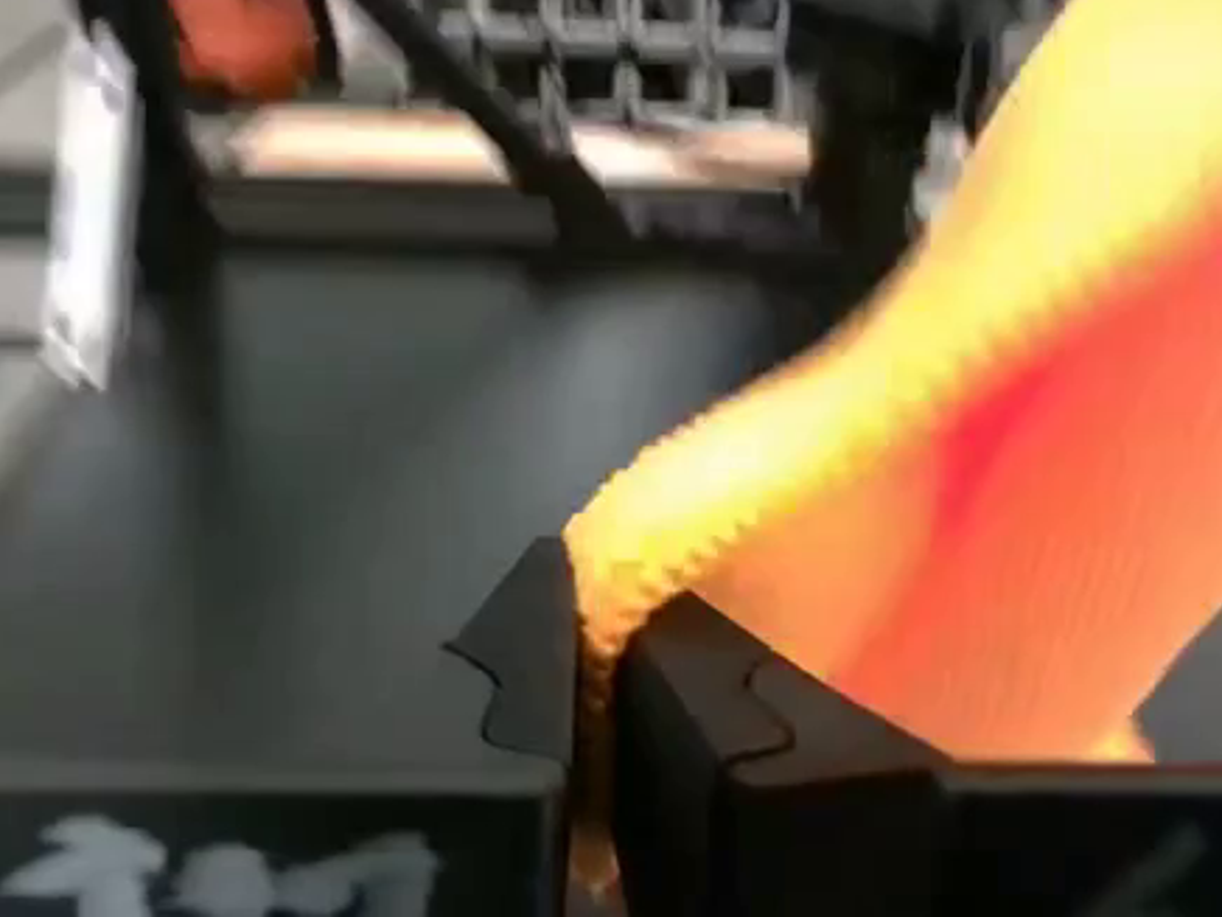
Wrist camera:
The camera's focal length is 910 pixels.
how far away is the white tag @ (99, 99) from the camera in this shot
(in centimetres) 39.4
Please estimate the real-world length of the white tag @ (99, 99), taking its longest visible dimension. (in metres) 0.155
